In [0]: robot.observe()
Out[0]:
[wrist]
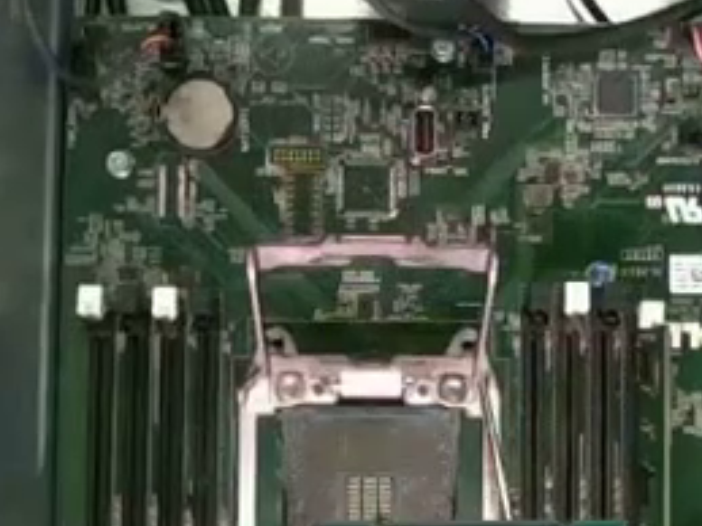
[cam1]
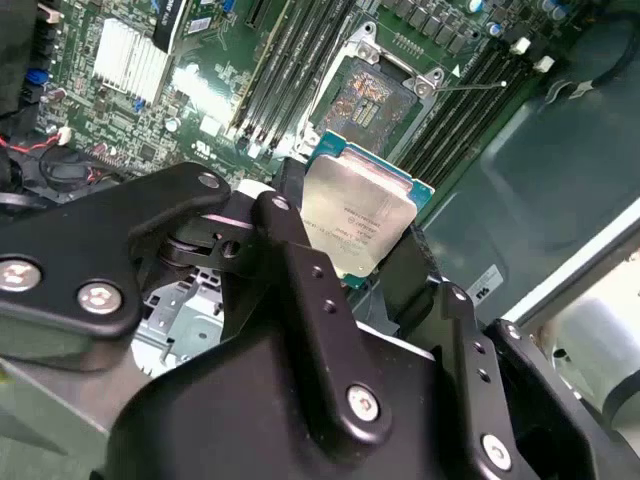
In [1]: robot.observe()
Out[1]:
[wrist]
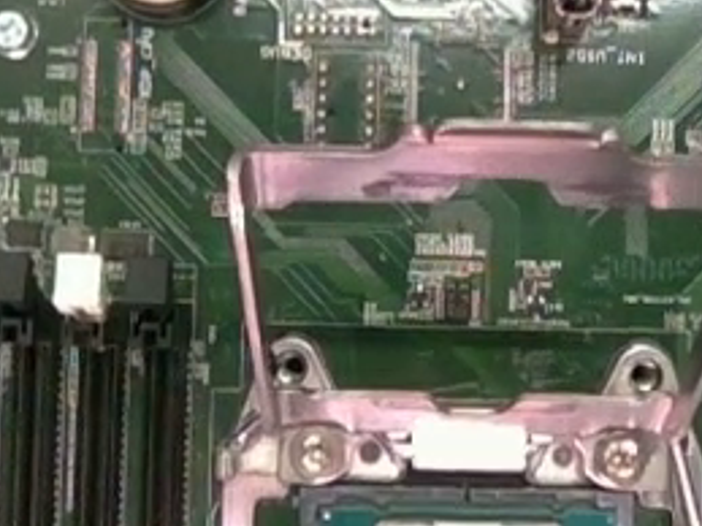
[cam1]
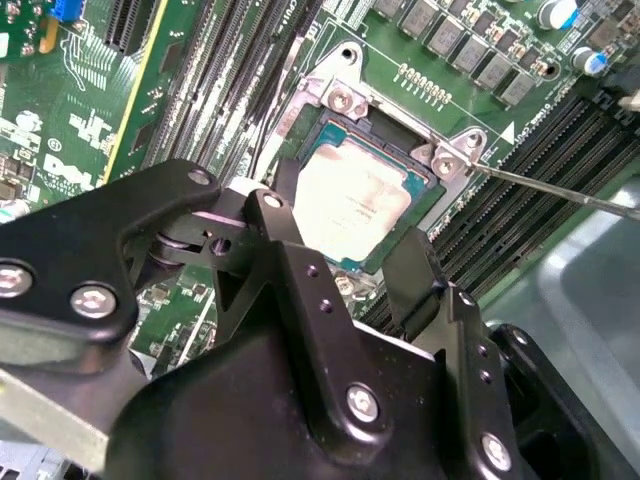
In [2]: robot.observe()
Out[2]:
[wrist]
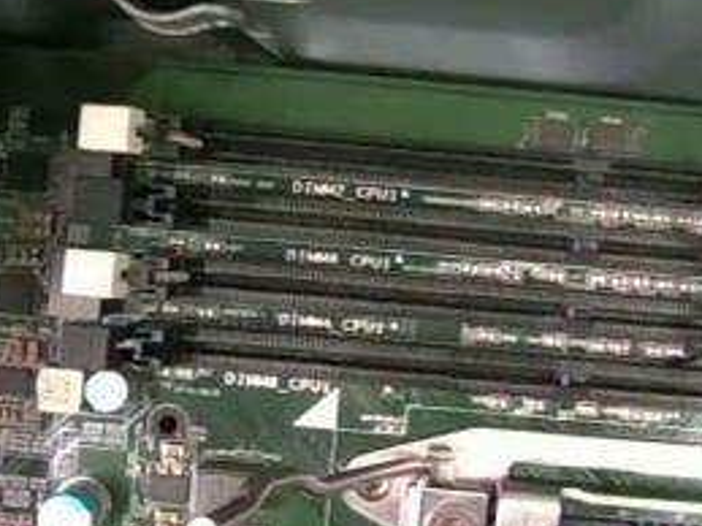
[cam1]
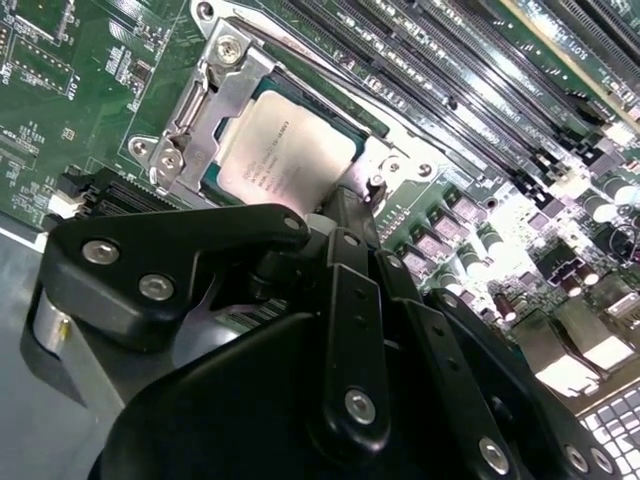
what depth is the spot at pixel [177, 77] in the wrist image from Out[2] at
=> Looks like 6.5 inches.
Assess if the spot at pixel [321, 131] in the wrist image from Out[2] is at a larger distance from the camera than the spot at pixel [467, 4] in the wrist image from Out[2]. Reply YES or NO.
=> YES
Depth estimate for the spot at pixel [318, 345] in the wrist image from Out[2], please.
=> 6.5 inches, roughly.
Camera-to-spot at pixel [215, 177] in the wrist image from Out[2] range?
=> I'd estimate 6.5 inches.
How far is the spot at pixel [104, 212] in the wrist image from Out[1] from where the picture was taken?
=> It's about 6.9 inches away.
